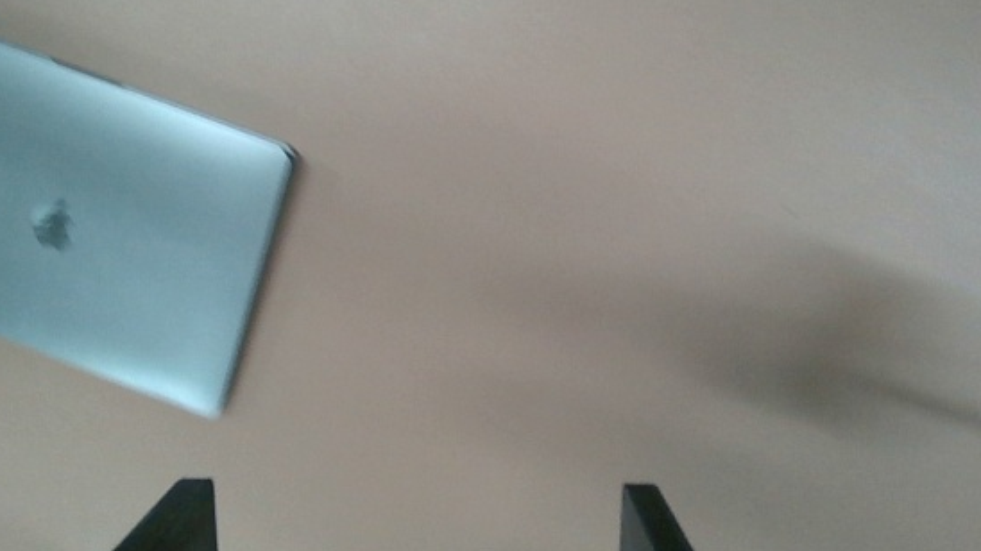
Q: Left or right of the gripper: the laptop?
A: left
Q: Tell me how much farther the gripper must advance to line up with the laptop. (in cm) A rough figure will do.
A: ~34 cm
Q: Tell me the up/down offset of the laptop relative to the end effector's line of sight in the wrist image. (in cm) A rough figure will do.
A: up: 4 cm
